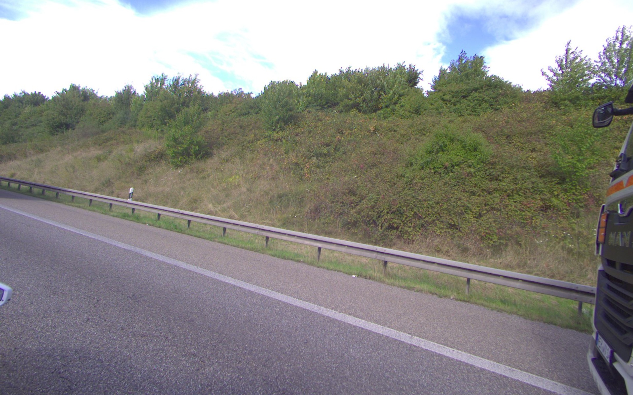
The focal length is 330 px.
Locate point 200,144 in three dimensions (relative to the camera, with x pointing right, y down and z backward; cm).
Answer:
(-885, -450, -2456)

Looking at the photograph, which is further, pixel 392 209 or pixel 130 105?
pixel 130 105

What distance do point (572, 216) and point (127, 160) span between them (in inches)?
1205

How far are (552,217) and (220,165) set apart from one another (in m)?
19.6

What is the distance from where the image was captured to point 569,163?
37.2ft

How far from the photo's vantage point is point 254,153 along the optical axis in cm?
2489

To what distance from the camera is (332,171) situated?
60.2 feet

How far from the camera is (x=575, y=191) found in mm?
11328

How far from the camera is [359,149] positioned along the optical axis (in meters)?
19.3

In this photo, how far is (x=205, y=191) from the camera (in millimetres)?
19892

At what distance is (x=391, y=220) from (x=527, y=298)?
15.7 ft

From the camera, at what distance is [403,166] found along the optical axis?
1488 cm

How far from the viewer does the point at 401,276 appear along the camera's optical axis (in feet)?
31.4

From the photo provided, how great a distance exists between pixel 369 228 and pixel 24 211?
12.5 meters

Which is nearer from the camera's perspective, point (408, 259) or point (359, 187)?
point (408, 259)

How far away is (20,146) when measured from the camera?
42.4m

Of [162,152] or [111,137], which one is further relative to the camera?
[111,137]

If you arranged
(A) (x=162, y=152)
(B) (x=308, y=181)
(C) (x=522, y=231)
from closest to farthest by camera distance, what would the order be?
1. (C) (x=522, y=231)
2. (B) (x=308, y=181)
3. (A) (x=162, y=152)

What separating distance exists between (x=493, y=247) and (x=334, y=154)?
35.4 ft

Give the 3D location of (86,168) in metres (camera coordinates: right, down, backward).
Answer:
(-21.04, -3.34, -29.58)

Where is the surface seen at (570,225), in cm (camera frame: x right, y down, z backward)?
(874, 63, -1125)

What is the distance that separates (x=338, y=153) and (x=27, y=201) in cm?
1580

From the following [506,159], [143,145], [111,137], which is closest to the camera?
[506,159]
